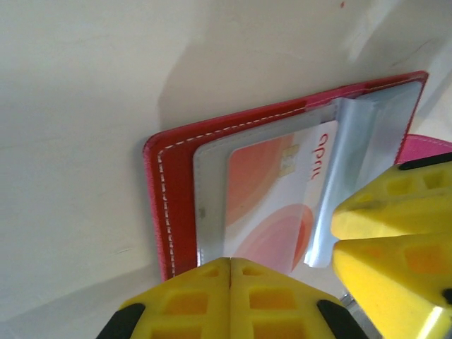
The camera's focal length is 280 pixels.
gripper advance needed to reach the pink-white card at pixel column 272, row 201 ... 0.02m
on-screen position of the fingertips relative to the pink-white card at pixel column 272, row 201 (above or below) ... below
